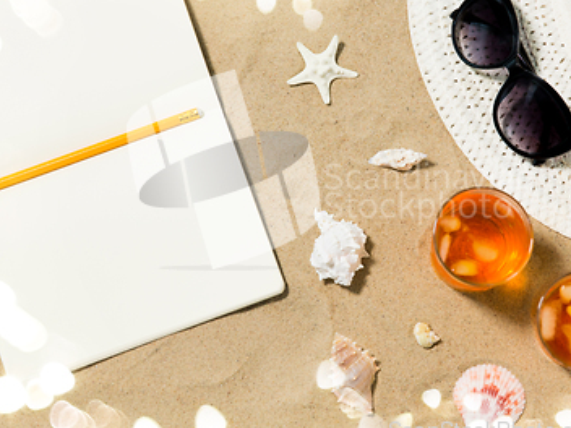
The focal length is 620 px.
Q: How long is the white seashell at (352, 376)?
A: 0.062 meters
Q: From the camera, how far is the second cocktail glass at (480, 239)?
A: 0.458 meters
Q: Let me know the depth of the sunglasses at (523, 88).
A: 0.451 meters
